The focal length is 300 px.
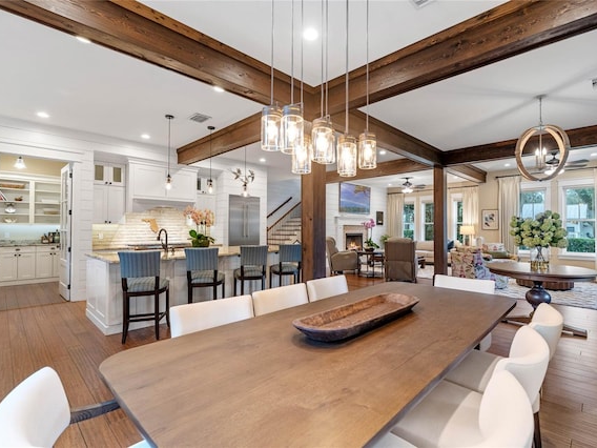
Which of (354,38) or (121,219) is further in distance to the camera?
(121,219)

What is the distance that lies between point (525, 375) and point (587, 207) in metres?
9.08

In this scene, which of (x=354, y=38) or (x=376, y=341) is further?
(x=354, y=38)

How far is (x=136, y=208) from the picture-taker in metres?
6.05

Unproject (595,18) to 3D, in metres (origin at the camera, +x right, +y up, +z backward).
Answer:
(1.89, 1.31, -1.82)

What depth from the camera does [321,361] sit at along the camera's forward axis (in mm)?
1226

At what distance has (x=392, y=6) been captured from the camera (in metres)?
2.14

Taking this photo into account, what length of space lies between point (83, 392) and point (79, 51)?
295 cm

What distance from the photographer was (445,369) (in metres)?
1.14

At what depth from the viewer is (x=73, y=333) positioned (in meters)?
3.73

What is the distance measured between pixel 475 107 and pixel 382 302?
10.7 feet

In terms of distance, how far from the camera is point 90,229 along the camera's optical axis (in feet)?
18.1

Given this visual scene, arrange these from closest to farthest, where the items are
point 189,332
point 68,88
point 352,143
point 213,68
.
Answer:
1. point 189,332
2. point 352,143
3. point 213,68
4. point 68,88

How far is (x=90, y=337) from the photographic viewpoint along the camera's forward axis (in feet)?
11.9

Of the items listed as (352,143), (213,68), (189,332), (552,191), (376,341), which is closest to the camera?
(376,341)

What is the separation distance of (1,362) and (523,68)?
19.0ft

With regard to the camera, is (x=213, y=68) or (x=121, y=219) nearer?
(x=213, y=68)

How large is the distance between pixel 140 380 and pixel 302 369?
0.58m

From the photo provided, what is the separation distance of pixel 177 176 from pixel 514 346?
634 centimetres

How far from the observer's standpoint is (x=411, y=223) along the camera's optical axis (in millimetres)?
11284

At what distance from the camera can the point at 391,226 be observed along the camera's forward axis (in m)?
11.7

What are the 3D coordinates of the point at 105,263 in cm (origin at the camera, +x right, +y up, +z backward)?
(-226, -46, -368)

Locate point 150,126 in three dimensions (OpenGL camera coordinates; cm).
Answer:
(-235, 156, -498)
